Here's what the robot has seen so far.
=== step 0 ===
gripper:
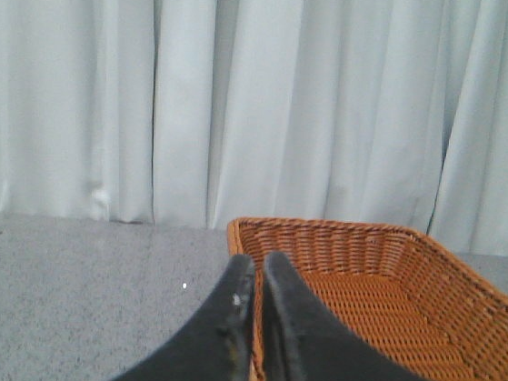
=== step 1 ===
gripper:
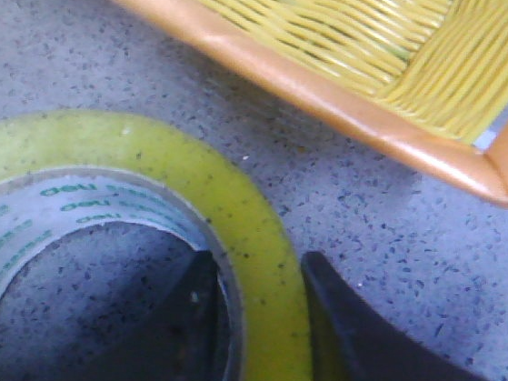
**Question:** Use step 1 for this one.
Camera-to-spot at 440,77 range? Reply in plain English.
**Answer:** The spot at 440,77 sits about 14.9 centimeters away.

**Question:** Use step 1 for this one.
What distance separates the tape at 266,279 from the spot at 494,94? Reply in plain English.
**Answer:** Just about 7.9 centimeters.

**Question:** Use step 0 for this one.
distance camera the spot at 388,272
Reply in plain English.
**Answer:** Roughly 54.7 centimeters.

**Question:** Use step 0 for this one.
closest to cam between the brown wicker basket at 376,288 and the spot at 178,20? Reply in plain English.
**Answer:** Pretty sure it's the brown wicker basket at 376,288.

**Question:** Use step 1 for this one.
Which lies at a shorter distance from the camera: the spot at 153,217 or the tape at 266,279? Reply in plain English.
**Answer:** Closer: the tape at 266,279

